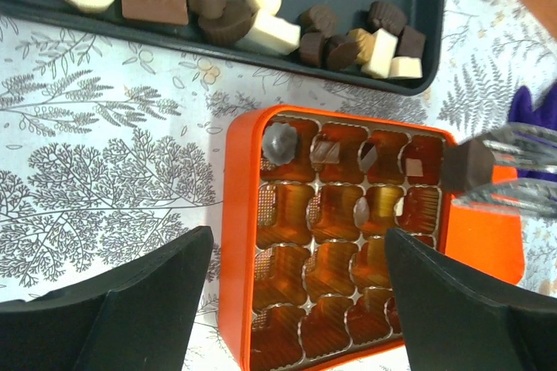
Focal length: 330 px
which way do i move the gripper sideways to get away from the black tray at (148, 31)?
Right
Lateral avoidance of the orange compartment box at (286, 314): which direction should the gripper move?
Right
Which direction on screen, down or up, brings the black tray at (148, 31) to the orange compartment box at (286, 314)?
Down
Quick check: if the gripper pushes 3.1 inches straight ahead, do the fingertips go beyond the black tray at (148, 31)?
No
